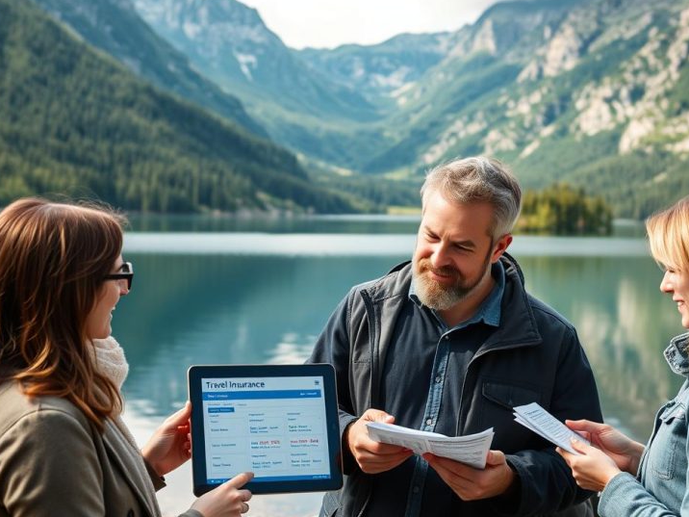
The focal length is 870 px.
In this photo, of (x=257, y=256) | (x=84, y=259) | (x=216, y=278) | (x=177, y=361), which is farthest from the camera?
(x=257, y=256)

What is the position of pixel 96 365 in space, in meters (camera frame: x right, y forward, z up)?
(-0.81, 2.87, -0.35)

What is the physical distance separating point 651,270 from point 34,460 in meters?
55.1

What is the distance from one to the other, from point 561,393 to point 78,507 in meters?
2.18

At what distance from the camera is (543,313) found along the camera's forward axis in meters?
3.89

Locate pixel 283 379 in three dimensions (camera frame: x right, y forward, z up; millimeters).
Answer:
(-244, 3496, -485)

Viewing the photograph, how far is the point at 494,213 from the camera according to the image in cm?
390

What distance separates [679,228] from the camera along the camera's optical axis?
308cm

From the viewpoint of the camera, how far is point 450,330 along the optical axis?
12.4 feet

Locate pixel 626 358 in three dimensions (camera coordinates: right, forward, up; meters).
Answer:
(8.07, 24.78, -2.86)

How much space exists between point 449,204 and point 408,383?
810 millimetres

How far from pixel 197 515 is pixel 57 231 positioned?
107cm

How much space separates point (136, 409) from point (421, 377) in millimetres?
14762

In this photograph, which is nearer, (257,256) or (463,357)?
(463,357)

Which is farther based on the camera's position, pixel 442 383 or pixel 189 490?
pixel 189 490

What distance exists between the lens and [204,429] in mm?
3369

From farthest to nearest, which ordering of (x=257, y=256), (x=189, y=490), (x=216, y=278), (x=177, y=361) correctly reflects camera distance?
(x=257, y=256), (x=216, y=278), (x=177, y=361), (x=189, y=490)

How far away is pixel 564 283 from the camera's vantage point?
43912mm

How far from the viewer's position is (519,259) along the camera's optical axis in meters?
57.5

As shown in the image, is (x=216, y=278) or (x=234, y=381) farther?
(x=216, y=278)

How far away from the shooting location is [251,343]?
26451mm

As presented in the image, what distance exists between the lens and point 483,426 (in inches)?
145

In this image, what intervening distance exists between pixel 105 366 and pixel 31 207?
52.6 inches
